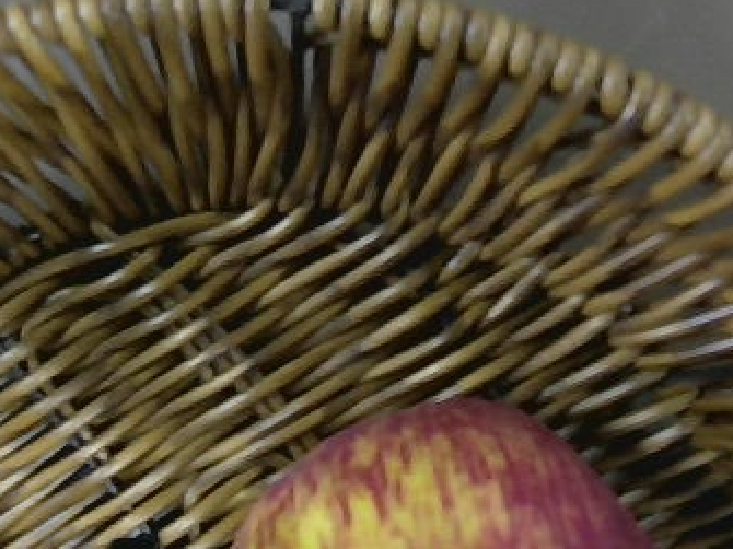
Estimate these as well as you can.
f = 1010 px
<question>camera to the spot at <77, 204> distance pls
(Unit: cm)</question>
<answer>18.1 centimetres</answer>
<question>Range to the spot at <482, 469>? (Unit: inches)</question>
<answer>5.6 inches</answer>
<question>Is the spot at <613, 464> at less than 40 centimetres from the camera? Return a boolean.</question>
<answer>true</answer>
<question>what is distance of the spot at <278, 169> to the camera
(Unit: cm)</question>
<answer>17.6 centimetres</answer>
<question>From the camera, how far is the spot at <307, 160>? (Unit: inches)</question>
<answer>6.8 inches</answer>
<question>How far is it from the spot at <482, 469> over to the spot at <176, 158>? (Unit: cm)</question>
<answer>7.5 centimetres</answer>
